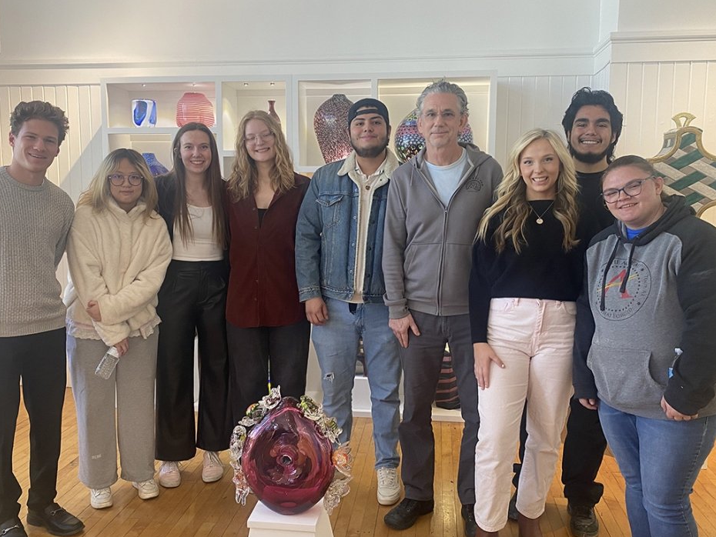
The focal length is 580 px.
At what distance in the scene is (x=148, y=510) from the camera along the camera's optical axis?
239 cm

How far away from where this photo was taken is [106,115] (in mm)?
3668

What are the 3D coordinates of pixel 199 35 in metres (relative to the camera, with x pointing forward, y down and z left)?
(3.81, -1.53, 1.03)

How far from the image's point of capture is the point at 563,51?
3.51 m

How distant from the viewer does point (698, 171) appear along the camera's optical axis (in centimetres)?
298

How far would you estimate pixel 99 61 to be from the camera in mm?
3855

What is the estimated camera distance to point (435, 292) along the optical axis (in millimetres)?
2049

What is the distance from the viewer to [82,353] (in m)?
2.27

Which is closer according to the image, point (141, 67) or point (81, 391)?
point (81, 391)

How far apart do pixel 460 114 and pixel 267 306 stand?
41.4 inches

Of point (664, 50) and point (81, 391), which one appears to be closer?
point (81, 391)

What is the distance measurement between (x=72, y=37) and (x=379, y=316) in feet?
10.1

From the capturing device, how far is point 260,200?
2.41 m

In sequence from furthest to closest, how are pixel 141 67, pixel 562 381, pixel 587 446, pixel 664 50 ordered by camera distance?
pixel 141 67 > pixel 664 50 > pixel 587 446 > pixel 562 381

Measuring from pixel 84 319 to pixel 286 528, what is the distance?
122 centimetres

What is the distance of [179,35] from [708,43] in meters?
3.16

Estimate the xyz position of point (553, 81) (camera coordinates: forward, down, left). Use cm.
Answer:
(354, -114, -119)

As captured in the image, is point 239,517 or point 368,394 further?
point 368,394

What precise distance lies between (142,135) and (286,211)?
6.74ft

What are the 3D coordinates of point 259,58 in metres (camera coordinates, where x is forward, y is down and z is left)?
(3.77, -1.36, 0.64)

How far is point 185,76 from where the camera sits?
3585 millimetres

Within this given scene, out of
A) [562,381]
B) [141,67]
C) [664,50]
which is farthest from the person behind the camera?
[141,67]

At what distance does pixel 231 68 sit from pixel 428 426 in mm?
2676
